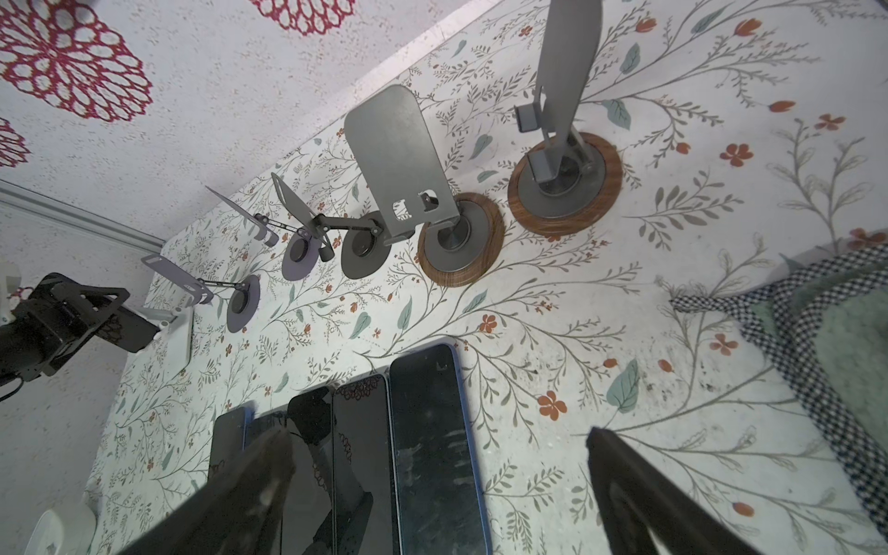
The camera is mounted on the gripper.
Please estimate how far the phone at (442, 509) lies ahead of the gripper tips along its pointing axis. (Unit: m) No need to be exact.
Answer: 0.07m.
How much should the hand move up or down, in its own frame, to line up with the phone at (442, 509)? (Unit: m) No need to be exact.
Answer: Down 0.17m.
